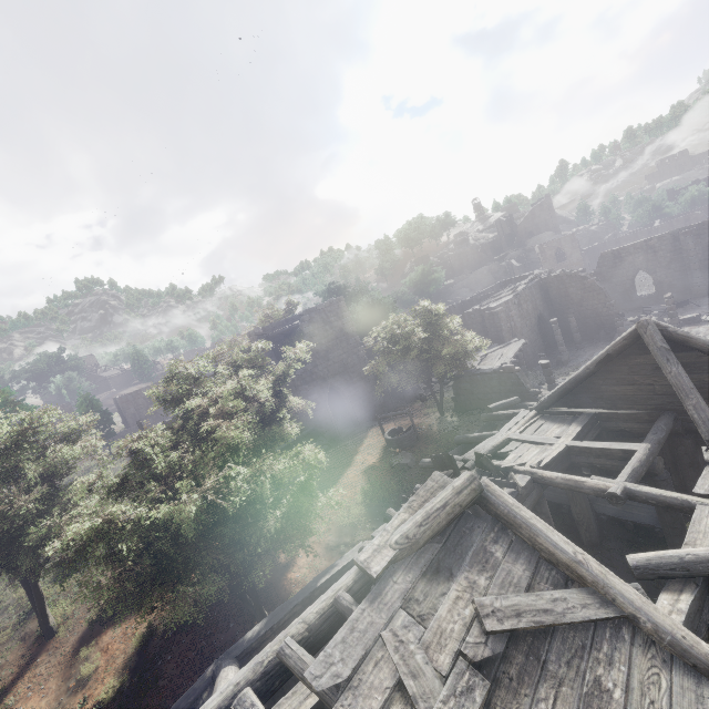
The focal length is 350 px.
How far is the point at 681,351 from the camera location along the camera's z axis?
35.3ft

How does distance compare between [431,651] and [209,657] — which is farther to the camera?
[209,657]

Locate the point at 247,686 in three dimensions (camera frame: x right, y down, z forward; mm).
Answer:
(-1224, 3799, 4059)

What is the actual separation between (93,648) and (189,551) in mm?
8951

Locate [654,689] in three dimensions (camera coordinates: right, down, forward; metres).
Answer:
(3.36, 3.76, 3.98)

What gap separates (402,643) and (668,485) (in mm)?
10154

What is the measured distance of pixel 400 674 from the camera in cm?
389

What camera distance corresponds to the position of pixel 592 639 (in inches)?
172

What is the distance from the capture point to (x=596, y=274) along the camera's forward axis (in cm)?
4050

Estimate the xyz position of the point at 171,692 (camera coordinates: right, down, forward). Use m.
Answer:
(-5.71, 10.53, 11.03)

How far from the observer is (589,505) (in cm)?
1219

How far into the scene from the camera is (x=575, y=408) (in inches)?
547

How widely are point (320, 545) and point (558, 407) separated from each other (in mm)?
11257

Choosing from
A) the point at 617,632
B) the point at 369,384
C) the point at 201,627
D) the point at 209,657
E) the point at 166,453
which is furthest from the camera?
the point at 369,384

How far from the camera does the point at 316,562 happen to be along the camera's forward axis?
544 inches

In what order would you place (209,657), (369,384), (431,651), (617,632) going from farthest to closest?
(369,384), (209,657), (617,632), (431,651)

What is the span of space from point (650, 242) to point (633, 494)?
3865cm

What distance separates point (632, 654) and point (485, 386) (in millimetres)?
17940

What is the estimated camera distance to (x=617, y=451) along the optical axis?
34.9ft

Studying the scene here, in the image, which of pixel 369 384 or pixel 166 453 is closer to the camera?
pixel 166 453

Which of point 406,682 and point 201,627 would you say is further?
point 201,627

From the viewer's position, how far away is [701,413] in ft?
29.6

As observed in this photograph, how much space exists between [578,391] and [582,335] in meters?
25.6
